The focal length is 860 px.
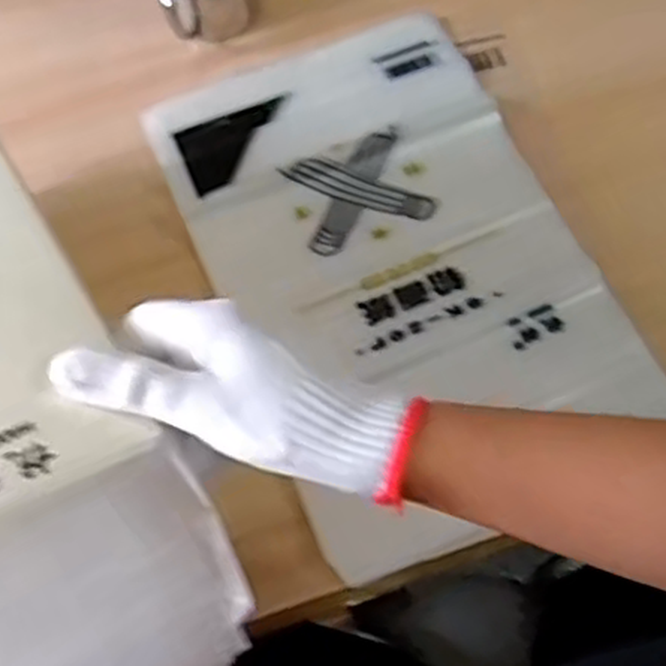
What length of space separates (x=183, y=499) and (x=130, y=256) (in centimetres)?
39.2

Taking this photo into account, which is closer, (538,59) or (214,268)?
(214,268)

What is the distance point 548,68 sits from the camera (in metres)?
0.782

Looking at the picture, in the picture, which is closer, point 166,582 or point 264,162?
point 166,582

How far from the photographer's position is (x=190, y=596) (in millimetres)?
330

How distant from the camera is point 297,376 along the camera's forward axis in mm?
356

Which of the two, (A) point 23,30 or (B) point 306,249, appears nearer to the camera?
(B) point 306,249

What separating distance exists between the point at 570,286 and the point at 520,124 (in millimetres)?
201

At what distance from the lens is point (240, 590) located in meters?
0.329

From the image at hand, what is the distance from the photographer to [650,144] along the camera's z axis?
2.390 feet

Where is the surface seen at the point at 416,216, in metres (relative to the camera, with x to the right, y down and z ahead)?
(0.071, -0.098, 0.720)

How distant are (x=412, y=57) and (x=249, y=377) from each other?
519mm

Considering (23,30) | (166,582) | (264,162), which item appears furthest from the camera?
(23,30)

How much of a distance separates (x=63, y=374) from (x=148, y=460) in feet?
0.157

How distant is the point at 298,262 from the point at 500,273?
0.536ft

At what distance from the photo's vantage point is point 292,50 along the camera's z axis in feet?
2.671

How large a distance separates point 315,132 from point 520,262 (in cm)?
21.4

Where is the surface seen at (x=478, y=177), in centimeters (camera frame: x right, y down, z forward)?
(12.3, -13.1, 72.1)

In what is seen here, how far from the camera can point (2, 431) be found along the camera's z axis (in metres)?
0.349

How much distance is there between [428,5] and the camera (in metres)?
0.824

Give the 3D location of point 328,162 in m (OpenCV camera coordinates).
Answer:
(-0.003, -0.144, 0.734)

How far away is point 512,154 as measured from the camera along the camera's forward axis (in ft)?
2.385

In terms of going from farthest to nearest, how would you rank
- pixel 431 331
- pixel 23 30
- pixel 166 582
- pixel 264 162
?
pixel 23 30, pixel 264 162, pixel 431 331, pixel 166 582
